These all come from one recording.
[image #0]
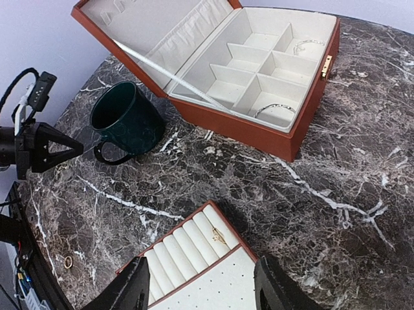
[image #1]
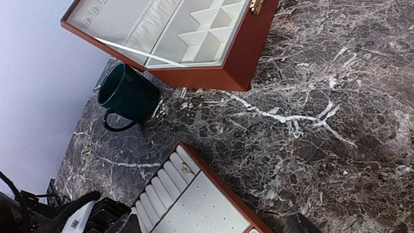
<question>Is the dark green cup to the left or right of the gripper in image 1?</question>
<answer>left</answer>
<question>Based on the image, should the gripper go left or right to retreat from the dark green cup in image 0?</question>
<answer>right</answer>
